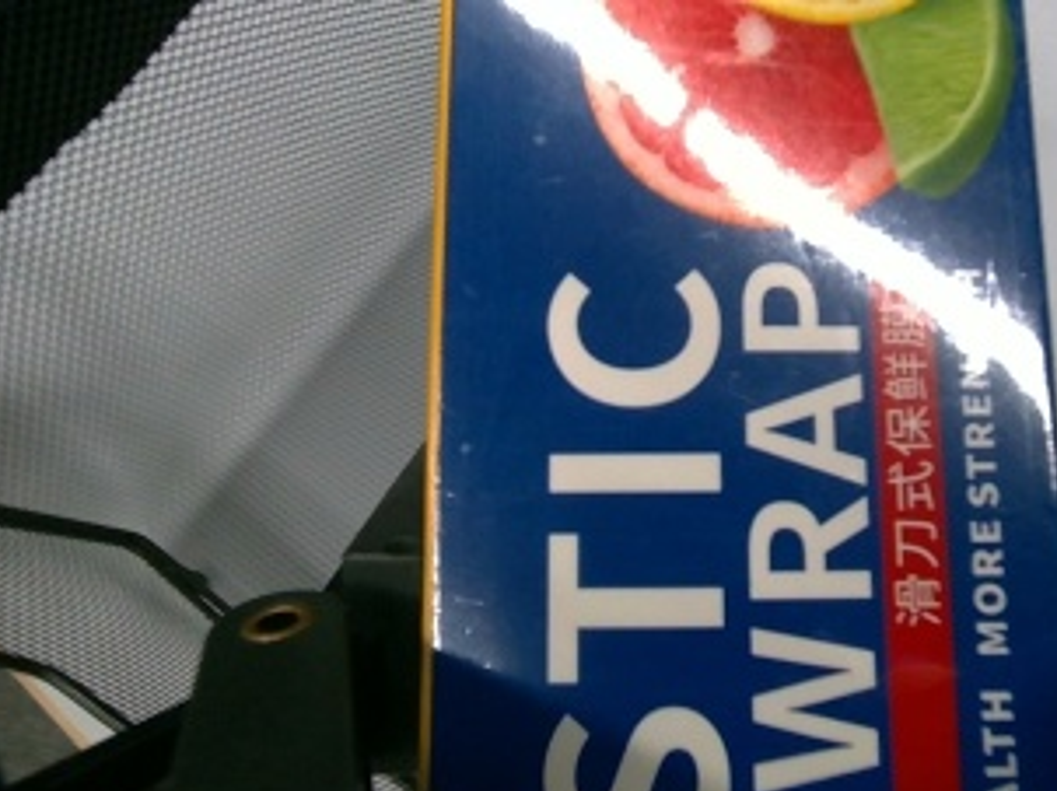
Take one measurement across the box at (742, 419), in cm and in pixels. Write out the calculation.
Real span ≈ 5.8 cm
Edges: (428, 419), (1055, 419)
Apparent span = 1055 − 428 = 627 px
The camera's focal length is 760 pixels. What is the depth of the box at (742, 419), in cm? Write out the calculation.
Distance = focal length × real span ÷ apparent span = 760 × 5.8 ÷ 627 = 7.0 cm
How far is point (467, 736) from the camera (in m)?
0.07
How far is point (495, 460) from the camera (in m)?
0.07
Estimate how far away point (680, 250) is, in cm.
7.4
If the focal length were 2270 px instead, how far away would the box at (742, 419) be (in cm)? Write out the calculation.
Distance = focal length × real span ÷ apparent span = 2270 × 5.8 ÷ 627 = 21.0 cm
